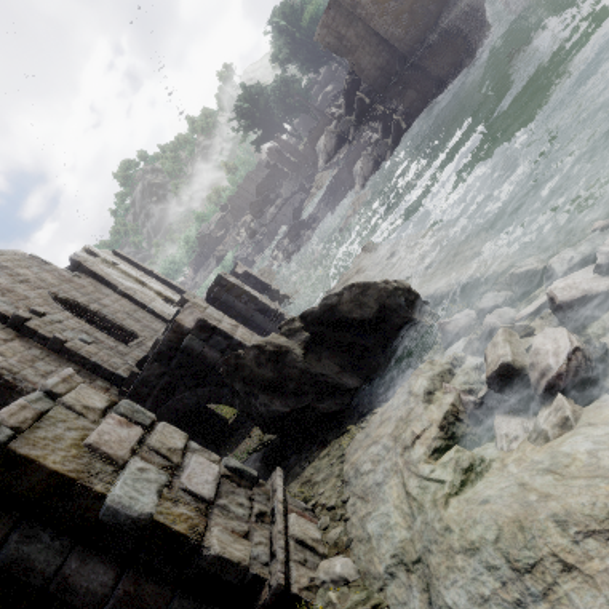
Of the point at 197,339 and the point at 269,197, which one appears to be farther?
the point at 269,197

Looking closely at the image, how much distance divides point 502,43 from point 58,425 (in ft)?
59.4

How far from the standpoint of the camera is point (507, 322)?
6.84 metres

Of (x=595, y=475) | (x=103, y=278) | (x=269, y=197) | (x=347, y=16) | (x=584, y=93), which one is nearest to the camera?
(x=595, y=475)

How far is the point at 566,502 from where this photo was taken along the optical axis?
10.8 ft

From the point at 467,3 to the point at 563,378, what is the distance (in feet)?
99.3

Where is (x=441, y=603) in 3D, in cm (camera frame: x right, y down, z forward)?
(110, 240, 390)

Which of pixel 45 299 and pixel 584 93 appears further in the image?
pixel 45 299

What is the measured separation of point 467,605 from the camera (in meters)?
3.63

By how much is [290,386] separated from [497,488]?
5220 millimetres

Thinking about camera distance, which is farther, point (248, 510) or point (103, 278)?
point (103, 278)

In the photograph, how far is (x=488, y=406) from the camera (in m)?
5.83

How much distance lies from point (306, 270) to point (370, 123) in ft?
58.5

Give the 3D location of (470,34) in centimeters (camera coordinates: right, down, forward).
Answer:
(888, -1423, 2733)

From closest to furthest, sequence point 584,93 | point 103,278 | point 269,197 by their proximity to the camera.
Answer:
point 584,93 < point 103,278 < point 269,197

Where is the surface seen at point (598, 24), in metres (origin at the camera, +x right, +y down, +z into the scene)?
(8.59, -8.10, 14.75)

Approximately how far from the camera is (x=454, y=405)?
5991mm

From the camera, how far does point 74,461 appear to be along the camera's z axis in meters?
4.95

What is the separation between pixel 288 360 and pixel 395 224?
12.0m

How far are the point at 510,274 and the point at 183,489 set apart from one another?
5.47m

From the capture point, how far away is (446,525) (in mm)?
4373

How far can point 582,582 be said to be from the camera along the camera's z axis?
2.91 meters

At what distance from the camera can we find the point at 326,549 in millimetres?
6044
